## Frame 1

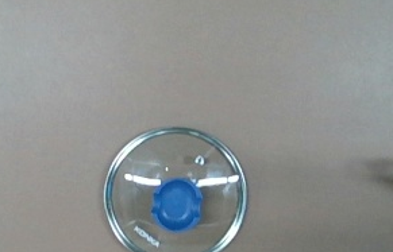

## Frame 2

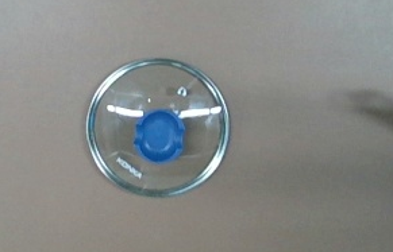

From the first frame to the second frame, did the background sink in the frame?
no
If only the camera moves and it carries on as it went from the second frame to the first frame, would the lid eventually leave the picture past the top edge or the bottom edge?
the bottom edge
